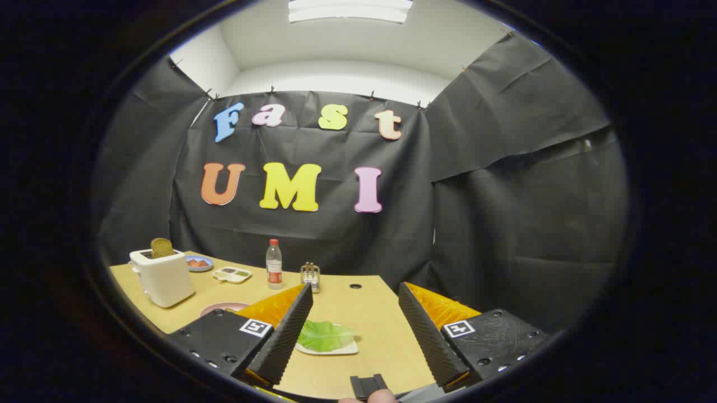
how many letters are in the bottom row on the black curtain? There are three letters in the bottom row.
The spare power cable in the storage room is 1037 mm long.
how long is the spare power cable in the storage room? 1037 mm
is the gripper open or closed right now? It's open
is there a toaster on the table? Yes, a white one
Estimate how far from the lens the worktop seen at (369, 313) is. 45 cm
Estimate the depth separation of the point at (355, 117) relative to the spot seen at (274, 264). 56 cm
Range to the point at (480, 291)? 58 cm
What's the camera depth reading for the point at (381, 177)? 110 cm
